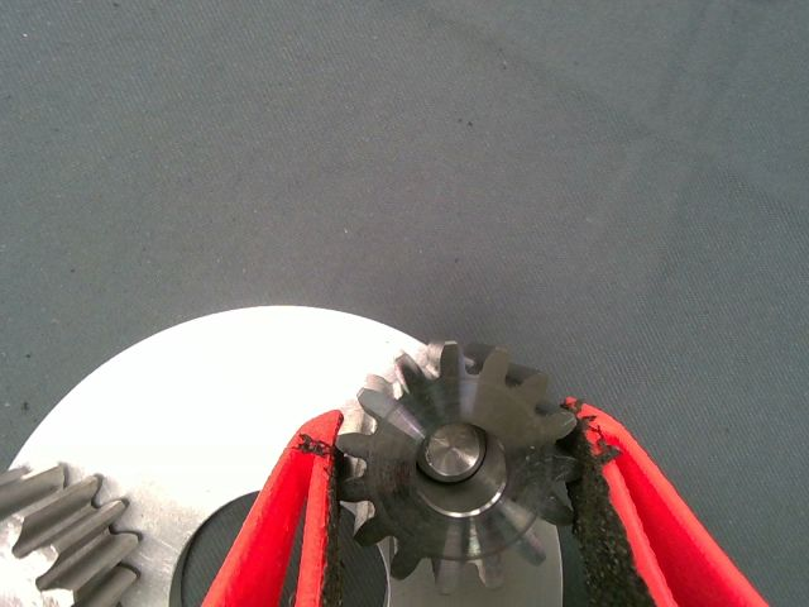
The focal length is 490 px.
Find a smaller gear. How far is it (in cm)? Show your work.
Location: (454, 472)
Edge pixels: (347, 470), (577, 464)
Apparent size = √((577 − 347)² + (470 − 464)²) = 230 px
True size ≈ 3.9 cm
Distance = focal length × true size ÷ apparent size = 490 × 3.9 ÷ 230 = 8.3 cm
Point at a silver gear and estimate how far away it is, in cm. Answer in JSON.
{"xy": [70, 543], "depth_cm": 9.8}
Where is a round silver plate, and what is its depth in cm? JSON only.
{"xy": [191, 419], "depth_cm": 11.8}
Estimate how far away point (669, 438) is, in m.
0.140
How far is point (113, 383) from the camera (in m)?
0.116
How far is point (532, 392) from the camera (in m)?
0.081
